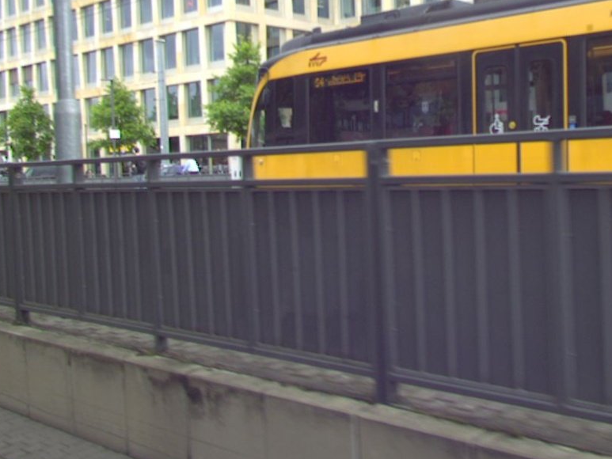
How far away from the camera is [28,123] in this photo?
60.8 m

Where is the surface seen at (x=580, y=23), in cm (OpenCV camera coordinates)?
(371, -270, 1025)

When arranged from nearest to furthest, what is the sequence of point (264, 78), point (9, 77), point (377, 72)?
1. point (377, 72)
2. point (264, 78)
3. point (9, 77)

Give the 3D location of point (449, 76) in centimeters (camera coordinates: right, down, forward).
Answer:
(221, -228, 1184)

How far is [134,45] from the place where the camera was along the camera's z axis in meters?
61.6

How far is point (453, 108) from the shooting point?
11828mm

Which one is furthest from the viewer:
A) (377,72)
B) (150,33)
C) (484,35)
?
(150,33)

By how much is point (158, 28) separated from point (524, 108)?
52.3m

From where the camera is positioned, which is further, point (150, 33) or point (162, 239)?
point (150, 33)

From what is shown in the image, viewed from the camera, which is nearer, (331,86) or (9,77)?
(331,86)

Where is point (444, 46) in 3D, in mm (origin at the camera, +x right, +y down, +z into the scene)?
(2145, -2739, 11850)

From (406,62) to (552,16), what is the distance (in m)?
2.56

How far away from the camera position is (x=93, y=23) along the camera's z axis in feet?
214

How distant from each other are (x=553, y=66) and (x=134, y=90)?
5270 centimetres

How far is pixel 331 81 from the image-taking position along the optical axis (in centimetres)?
1355

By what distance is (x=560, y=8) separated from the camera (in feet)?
34.4

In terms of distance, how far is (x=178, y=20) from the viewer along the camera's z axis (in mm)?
57477

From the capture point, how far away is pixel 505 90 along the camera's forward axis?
435 inches

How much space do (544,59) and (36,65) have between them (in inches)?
2701

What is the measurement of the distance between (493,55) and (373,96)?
169 inches

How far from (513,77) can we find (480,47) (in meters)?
0.82

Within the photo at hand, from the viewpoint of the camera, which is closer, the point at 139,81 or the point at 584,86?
the point at 584,86

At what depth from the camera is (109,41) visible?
64.6m
